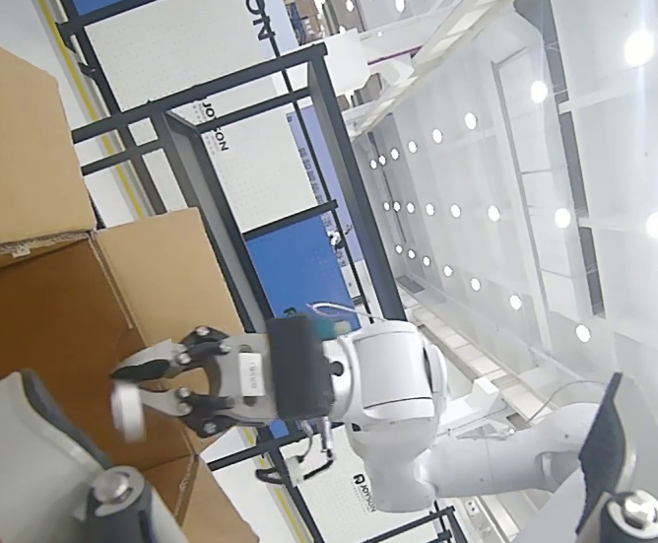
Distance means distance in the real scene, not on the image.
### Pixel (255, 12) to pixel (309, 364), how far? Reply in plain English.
The real-world distance between pixel (255, 12) and pixel (309, 364) is approximately 3.16 m.

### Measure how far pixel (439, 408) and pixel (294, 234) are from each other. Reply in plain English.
In the real scene, pixel (439, 408) and pixel (294, 234) are separated by 2.74 m, point to point.

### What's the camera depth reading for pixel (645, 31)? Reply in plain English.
Measured from the camera, pixel (645, 31) is 4.41 m away.

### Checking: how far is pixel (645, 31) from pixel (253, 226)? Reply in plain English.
Pixel (645, 31) and pixel (253, 226) sit about 4.14 m from each other.

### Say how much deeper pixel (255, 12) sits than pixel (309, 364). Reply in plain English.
The difference in camera distance, pixel (255, 12) minus pixel (309, 364), is 2.73 m.

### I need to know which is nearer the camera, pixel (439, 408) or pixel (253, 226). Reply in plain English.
Of pixel (253, 226) and pixel (439, 408), the one nearer the lens is pixel (439, 408).

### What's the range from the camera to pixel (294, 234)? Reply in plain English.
The distance between the lens and pixel (294, 234) is 3.15 m.

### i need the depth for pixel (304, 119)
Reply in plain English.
The distance from the camera to pixel (304, 119) comes out to 3.09 m.

